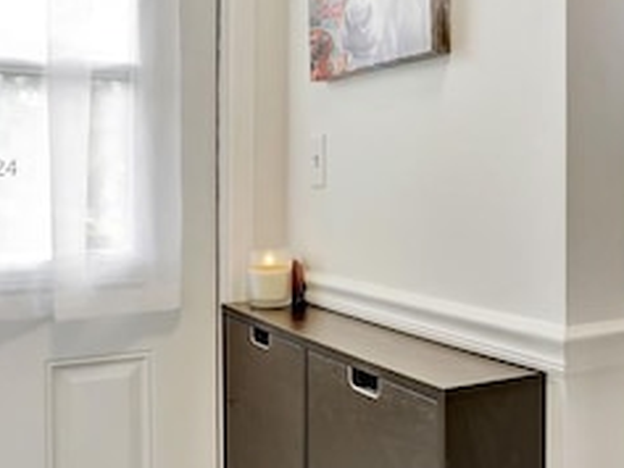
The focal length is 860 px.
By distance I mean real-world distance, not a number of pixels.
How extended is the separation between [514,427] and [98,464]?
1.27m

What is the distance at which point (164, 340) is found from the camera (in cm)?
236

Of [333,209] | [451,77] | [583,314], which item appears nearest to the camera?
[583,314]

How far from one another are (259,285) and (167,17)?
705mm

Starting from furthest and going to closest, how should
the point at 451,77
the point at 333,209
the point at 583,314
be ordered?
the point at 333,209 → the point at 451,77 → the point at 583,314

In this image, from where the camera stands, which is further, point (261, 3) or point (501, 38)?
point (261, 3)

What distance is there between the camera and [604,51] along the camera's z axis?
1354mm

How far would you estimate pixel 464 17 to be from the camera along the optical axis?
1.59 metres

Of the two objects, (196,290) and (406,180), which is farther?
(196,290)

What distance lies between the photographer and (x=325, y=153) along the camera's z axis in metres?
2.19

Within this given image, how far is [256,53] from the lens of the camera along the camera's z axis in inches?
92.1

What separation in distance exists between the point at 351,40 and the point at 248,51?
45 centimetres

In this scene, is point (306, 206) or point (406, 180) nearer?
point (406, 180)

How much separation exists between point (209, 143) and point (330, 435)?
95cm

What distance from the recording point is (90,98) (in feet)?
7.22

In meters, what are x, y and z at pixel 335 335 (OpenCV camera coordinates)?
(0.06, 0.21, 1.83)

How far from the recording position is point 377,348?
5.51 ft

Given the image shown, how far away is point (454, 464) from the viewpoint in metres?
1.34

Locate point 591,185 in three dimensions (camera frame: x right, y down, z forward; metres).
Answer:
(0.46, -0.08, 1.36)

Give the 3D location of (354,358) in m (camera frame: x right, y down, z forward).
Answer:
(0.08, 0.22, 1.60)

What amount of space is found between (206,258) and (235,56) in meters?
0.53

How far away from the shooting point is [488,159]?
1538mm

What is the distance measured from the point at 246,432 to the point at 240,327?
25cm
